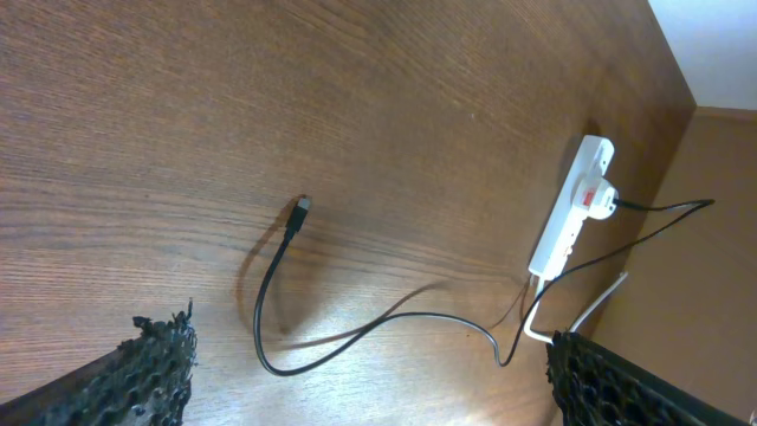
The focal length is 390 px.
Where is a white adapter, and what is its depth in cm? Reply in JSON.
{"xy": [587, 195], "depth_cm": 49.1}
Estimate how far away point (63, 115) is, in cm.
19.0
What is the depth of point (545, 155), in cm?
47.6
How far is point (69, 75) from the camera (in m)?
0.19
